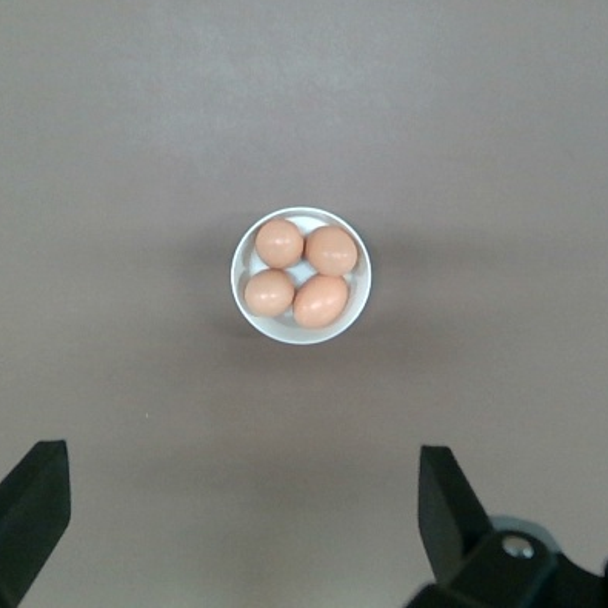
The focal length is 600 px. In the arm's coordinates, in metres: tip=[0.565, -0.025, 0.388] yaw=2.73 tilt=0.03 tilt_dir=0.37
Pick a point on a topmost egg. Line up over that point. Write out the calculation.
Topmost egg: pixel (279, 242)
Going straight down, the gripper lands at: (279, 257)
Gap right in the picture ≈ 0.001 m
Gap up in the picture ≈ 0.013 m
Picture right, in the arm's axes = (cos(yaw), sin(yaw)) = (cos(2.73), sin(2.73)) = (-0.916, 0.400)
Picture up, in the arm's axes = (-sin(yaw), cos(yaw)) = (-0.400, -0.916)
Move = gap right · picture right + gap up · picture up = 0.001 · (-0.916, 0.400) + 0.013 · (-0.400, -0.916) = (-0.006, -0.012) m
New position = tip + move = (0.565, -0.025) + (-0.006, -0.012) = (0.559, -0.037) m
Length of the move = √((-0.006)² + (-0.012)²) = 0.013 m
Lined up to begin with (within 0.02 m)? 0.013 < 0.02, so yes
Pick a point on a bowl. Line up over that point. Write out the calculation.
Bowl: pixel (282, 330)
Going straight down, the gripper lands at: (279, 257)
Gap right in the picture ≈ 0.002 m
Gap up in the picture ≈ -0.068 m
Picture right, in the arm's axes = (cos(yaw), sin(yaw)) = (cos(2.73), sin(2.73)) = (-0.916, 0.400)
Picture up, in the arm's axes = (-sin(yaw), cos(yaw)) = (-0.400, -0.916)
Move = gap right · picture right + gap up · picture up = 0.002 · (-0.916, 0.400) + (-0.068) · (-0.400, -0.916) = (0.025, 0.063) m
New position = tip + move = (0.565, -0.025) + (0.025, 0.063) = (0.590, 0.038) m
Length of the move = √(0.025² + 0.063²) = 0.068 m
Lined up to begin with (within 0.02 m)? 0.068 ≥ 0.02, so no
